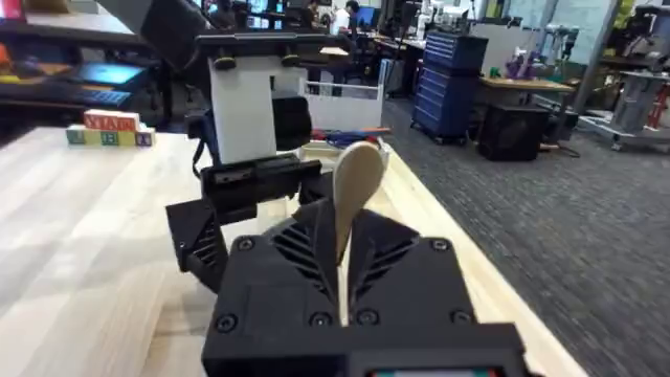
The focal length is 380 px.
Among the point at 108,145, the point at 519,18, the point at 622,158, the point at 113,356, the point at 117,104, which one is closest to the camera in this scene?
the point at 113,356

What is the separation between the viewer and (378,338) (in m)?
0.099

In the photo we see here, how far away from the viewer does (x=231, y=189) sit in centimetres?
38.7

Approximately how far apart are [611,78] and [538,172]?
3.133 m

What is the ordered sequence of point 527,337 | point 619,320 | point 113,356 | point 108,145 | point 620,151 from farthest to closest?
1. point 620,151
2. point 619,320
3. point 108,145
4. point 527,337
5. point 113,356

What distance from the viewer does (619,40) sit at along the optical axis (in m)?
5.271

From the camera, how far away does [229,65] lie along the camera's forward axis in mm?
346

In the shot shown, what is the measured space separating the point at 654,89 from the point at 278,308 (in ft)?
19.117

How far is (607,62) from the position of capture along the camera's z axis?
17.479ft

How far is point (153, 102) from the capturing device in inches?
152.84

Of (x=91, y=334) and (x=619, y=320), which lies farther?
(x=619, y=320)

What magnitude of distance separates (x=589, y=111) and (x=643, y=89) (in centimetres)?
90.2

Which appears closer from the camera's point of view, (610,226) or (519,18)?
(610,226)

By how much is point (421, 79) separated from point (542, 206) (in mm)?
1995

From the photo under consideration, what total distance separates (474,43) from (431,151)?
1.080m

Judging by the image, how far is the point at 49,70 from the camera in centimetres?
145.1

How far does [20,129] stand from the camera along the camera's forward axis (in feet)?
3.791

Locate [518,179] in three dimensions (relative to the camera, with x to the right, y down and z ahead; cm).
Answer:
(151.7, -2.8, 324.6)

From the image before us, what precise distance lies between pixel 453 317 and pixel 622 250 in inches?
111.09

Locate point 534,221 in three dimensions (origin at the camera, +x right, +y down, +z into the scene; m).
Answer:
(1.312, 0.261, 2.578)

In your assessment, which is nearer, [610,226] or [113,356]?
[113,356]

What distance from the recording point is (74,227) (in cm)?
49.6

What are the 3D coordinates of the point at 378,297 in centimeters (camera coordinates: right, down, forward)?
(1.2, 3.5, 11.8)
